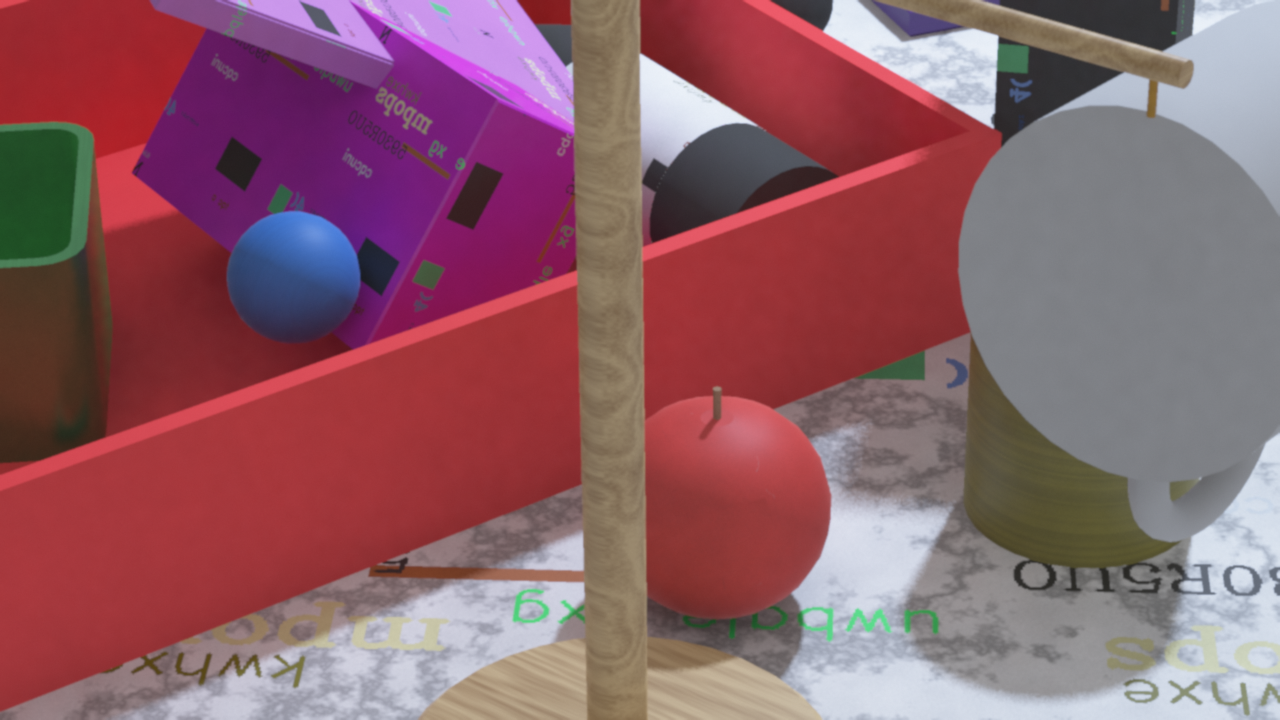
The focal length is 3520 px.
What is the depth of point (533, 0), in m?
1.412
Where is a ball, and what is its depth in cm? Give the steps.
Position in the image: (293, 277)
Edges: (227, 278), (359, 278)
Size in the image = 359 - 227 = 132 px
True size: about 4.2 cm
Distance = focal length * true size / size in the image = 3520 * 4.2 / 132 = 112.0 cm
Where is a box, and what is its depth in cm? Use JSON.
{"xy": [377, 168], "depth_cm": 115.9}
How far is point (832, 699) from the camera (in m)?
1.046
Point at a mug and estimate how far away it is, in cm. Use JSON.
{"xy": [1143, 274], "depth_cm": 80.4}
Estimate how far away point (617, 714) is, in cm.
98.1
